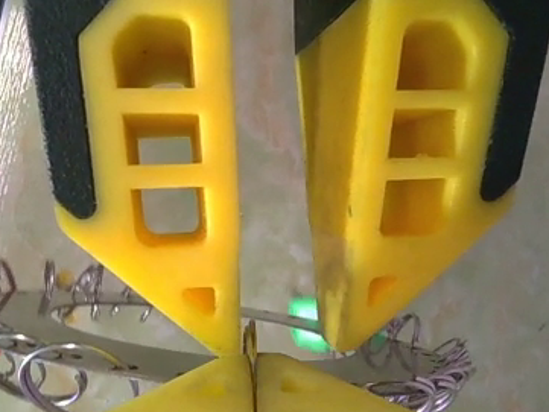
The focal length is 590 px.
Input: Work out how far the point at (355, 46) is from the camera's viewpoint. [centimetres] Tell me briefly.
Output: From the lens, the point at (355, 46) is about 8.7 cm away.
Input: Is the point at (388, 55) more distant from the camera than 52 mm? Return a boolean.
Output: true
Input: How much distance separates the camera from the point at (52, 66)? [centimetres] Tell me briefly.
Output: From the lens, the point at (52, 66) is about 7.5 cm away.
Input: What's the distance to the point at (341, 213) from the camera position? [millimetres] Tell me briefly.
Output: The distance from the camera to the point at (341, 213) is 96 mm.
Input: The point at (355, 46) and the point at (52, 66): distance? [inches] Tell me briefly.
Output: The point at (52, 66) lies at a distance from the point at (355, 46) of about 1.7 in.
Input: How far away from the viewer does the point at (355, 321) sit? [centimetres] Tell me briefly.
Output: Seen from the camera, the point at (355, 321) lies at a depth of 9.9 cm.
